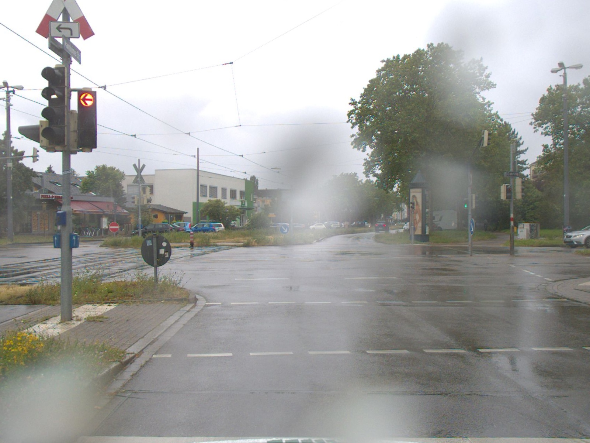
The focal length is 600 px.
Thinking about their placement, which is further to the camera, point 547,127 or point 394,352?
point 547,127

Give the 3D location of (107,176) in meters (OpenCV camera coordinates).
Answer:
(-21.90, -5.04, 69.12)

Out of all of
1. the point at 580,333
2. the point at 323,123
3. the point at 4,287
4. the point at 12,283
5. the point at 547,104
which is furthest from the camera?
the point at 547,104

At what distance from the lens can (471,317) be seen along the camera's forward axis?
9637 millimetres

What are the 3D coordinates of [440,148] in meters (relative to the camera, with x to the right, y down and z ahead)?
(11.92, -5.67, 48.92)

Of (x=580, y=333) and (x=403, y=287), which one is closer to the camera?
(x=580, y=333)

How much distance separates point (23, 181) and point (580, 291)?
47.3 meters

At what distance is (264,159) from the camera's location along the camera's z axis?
3597 centimetres

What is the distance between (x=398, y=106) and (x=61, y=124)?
46.1 meters

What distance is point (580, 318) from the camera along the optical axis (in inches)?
376

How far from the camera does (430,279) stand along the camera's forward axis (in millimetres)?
15222

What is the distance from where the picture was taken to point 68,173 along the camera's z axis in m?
8.66

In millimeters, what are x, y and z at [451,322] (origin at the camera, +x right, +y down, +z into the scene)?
(2330, 1437, 8945)

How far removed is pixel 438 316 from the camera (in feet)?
31.7

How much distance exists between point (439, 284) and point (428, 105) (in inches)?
1605

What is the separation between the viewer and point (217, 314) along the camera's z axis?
31.2 ft

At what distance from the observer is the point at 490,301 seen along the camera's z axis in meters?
11.3

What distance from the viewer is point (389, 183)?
57.4 m

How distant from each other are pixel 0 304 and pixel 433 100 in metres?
45.0

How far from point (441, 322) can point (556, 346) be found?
6.46 ft

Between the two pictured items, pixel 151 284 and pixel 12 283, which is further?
pixel 12 283

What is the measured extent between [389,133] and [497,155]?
1031cm

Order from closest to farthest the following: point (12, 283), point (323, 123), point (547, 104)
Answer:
point (12, 283) < point (323, 123) < point (547, 104)
